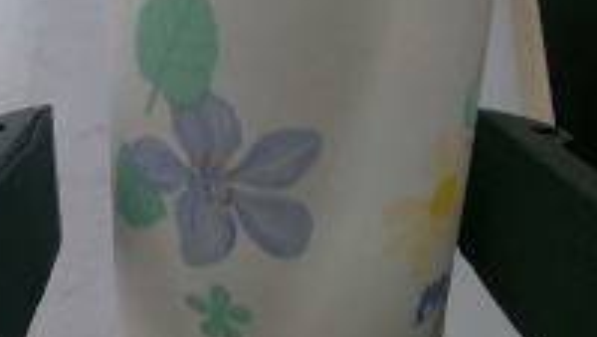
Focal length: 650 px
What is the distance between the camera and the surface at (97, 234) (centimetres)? Maybe 16.9 centimetres.
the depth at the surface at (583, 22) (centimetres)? Its depth is about 31.7 centimetres.
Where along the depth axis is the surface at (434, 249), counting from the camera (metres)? Roughly 0.078 metres.
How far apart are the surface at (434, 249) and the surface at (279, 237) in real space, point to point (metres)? approx 0.019 metres
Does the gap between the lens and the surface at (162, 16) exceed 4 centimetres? yes
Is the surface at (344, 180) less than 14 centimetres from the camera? yes
